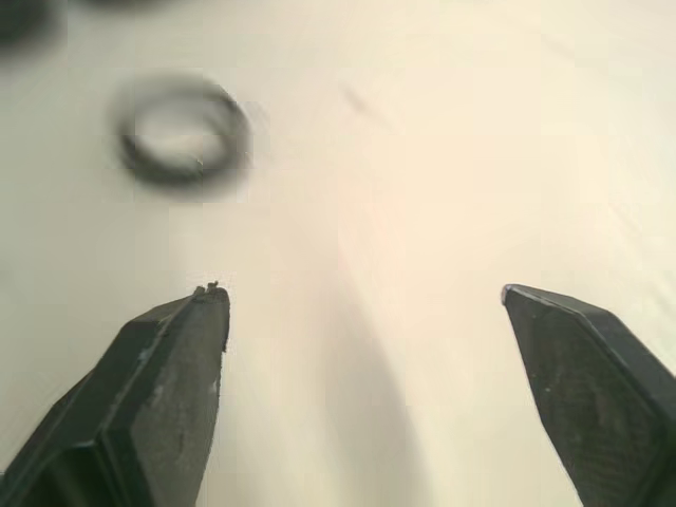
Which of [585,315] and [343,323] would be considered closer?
[585,315]

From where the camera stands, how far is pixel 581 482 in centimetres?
7.0

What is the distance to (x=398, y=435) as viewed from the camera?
0.440ft

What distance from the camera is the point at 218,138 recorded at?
0.19m

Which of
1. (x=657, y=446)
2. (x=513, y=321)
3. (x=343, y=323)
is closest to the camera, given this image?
(x=657, y=446)

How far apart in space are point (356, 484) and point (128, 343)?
0.09 meters

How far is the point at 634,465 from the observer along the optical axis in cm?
5.8

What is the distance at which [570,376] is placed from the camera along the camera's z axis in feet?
0.24

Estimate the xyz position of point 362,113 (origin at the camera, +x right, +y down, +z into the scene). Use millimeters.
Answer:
(13, -71, 215)

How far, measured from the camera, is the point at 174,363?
65mm

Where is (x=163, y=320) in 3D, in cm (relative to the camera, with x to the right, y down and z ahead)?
(-3.1, 1.2, 7.3)

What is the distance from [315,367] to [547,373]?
0.08 m

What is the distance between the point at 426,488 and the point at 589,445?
0.07m

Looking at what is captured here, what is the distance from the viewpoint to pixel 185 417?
0.07 metres

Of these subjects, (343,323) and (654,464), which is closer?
(654,464)

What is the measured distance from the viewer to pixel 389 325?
154 mm

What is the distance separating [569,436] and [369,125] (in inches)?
6.76

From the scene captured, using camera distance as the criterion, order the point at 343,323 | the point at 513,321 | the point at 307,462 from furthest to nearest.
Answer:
the point at 343,323, the point at 307,462, the point at 513,321

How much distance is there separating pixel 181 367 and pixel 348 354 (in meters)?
0.09

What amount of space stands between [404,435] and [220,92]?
0.568 ft

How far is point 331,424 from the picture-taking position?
133 millimetres

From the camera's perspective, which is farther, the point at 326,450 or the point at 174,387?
the point at 326,450

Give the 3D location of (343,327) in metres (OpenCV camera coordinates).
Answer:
(0.002, 0.028, 0.151)
